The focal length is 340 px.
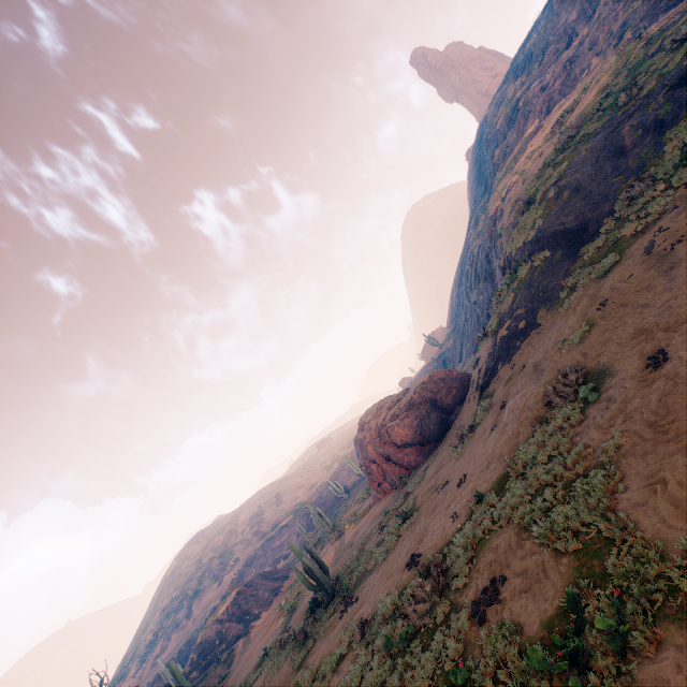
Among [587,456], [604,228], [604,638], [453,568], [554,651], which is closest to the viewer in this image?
[604,638]

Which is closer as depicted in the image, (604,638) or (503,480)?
(604,638)

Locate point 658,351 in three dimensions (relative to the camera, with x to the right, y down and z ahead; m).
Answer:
(6.66, 0.17, 7.26)

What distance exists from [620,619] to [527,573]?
2525mm

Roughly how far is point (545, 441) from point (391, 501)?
44.9 ft

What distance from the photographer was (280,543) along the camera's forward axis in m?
57.8

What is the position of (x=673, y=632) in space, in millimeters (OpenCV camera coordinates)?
(3223, 2824, 3354)

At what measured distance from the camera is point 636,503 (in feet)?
16.3

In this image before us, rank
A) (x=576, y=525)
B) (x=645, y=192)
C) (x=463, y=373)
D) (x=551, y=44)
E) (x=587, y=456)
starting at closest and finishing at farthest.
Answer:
(x=576, y=525) → (x=587, y=456) → (x=645, y=192) → (x=463, y=373) → (x=551, y=44)

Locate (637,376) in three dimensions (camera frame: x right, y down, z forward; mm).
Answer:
(6353, 709, 7434)

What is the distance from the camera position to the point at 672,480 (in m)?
4.68

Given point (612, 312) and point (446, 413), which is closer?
point (612, 312)

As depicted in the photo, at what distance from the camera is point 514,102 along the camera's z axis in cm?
4419

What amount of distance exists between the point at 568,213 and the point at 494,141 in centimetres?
4080

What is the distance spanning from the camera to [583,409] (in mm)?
8352

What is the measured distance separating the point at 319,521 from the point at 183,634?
38.2 meters

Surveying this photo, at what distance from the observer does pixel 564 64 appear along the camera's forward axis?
35.9 metres

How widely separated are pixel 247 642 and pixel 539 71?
6578 cm

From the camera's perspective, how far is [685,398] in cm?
566

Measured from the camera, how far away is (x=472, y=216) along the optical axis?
5988 cm

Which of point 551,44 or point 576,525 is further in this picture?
point 551,44

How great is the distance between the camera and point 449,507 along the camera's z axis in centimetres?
1124

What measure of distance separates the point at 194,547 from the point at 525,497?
91.0 m
